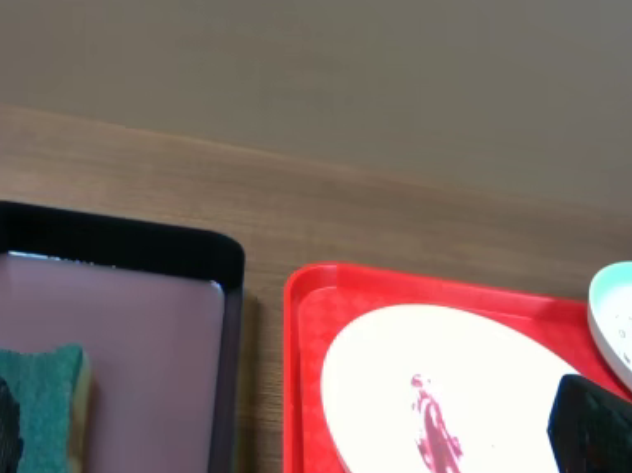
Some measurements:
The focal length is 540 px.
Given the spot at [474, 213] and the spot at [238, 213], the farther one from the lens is the spot at [474, 213].
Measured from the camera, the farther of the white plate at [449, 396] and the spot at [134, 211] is the spot at [134, 211].
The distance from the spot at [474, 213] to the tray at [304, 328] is 30 centimetres.
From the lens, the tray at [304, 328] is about 37 centimetres away.
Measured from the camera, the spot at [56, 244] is 36 centimetres away.
